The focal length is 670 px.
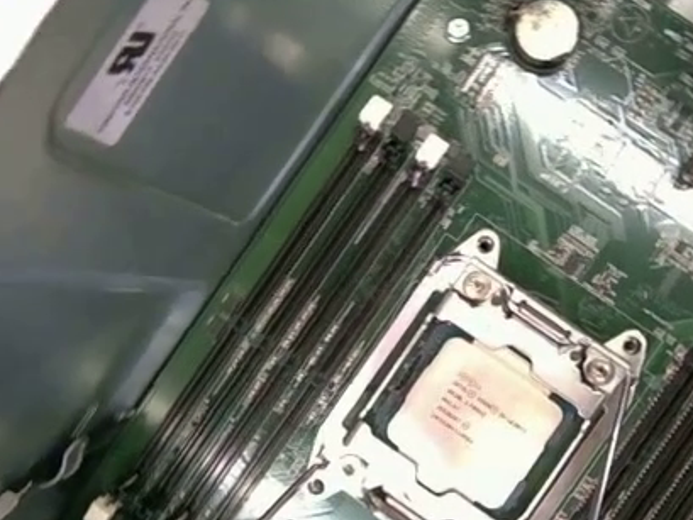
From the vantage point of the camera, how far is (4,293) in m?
0.12

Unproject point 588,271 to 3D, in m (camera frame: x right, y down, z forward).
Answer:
(0.077, 0.004, 0.207)

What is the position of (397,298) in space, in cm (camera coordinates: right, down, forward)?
(1.6, 1.3, 21.3)

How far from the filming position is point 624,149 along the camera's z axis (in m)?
0.21

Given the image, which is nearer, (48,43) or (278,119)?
(48,43)

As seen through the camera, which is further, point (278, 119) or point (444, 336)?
point (444, 336)

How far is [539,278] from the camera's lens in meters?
0.21

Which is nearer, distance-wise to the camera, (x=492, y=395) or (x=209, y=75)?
(x=209, y=75)

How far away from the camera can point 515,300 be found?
0.20 meters

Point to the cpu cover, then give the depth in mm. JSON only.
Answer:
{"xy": [390, 361], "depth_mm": 211}

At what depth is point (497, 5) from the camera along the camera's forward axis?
0.22m

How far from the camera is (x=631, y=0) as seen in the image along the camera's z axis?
0.691 feet

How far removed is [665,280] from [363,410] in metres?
0.10

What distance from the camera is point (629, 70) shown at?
0.21 m

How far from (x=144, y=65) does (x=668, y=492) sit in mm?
188

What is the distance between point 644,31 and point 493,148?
2.40 inches

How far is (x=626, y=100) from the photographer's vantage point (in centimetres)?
20.9

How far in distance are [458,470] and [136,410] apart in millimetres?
105
